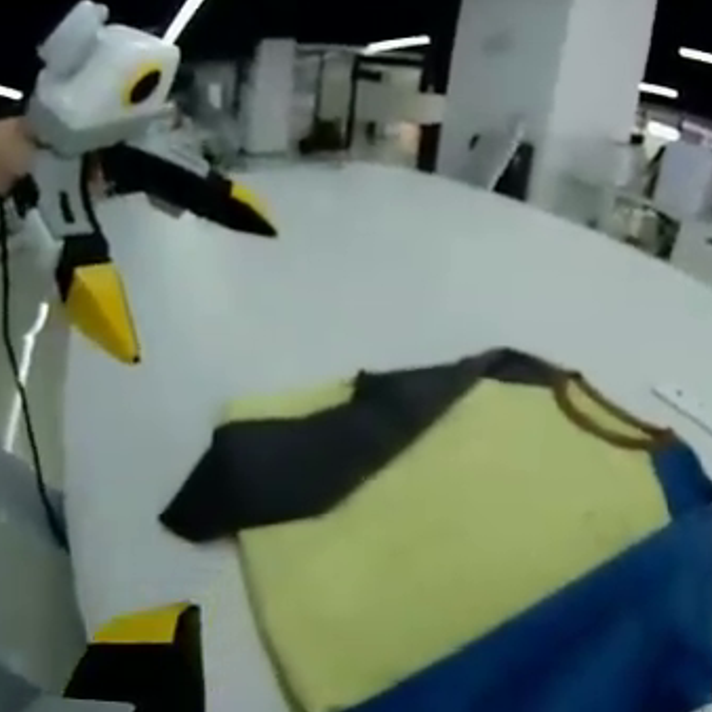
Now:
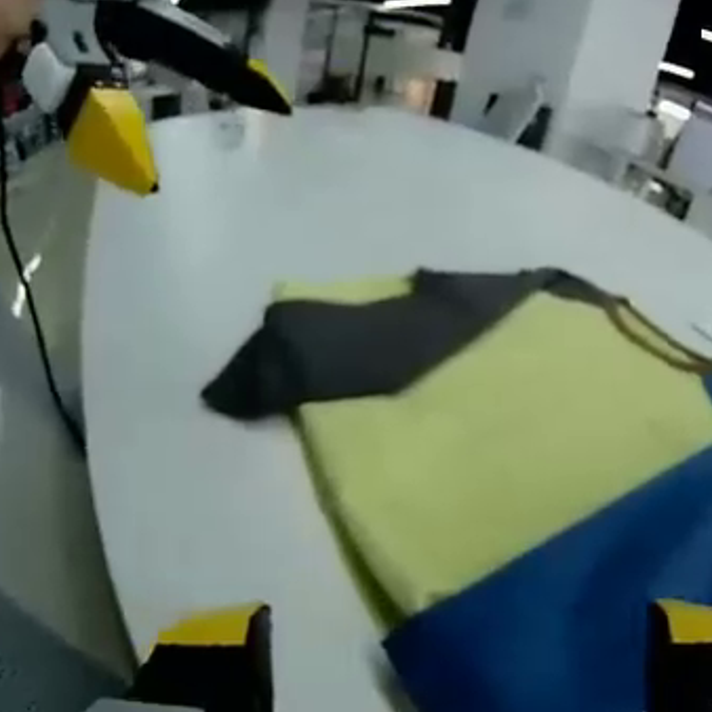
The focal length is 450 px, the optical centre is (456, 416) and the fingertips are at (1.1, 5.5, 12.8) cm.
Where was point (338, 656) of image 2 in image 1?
out of view
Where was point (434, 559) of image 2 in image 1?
[344, 673]
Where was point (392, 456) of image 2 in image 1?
[319, 573]
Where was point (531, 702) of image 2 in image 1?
out of view
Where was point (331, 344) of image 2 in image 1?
[269, 466]
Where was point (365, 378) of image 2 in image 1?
[297, 500]
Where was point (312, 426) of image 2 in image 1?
[248, 550]
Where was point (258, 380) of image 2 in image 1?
[204, 505]
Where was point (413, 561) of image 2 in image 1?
[323, 676]
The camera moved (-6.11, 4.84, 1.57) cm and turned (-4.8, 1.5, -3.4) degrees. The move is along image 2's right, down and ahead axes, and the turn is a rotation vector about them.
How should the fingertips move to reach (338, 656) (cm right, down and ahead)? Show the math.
Same point in image 1: out of view, so can't triangulate
Estimated depth ≈ 15.9 cm
Right of the camera ≈ -4.8 cm
Down from the camera ≈ 9.7 cm
Offset = (right, down, depth) - fingertips = (-4.8, 9.7, 15.9) - (1.1, 5.5, 12.8) = (-5.9, 4.2, 3.1) cm
Between the fingers? no
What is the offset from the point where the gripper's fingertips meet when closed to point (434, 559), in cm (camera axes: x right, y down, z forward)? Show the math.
Same point in image 1: (344, 673)
Lens distortion: too large to triangulate
Estimated depth ≈ 19.0 cm
Right of the camera ≈ -1.0 cm
Down from the camera ≈ 6.3 cm
Offset = (right, down, depth) - fingertips = (-1.0, 6.3, 19.0) - (1.1, 5.5, 12.8) = (-2.1, 0.8, 6.2) cm
Between the fingers? no
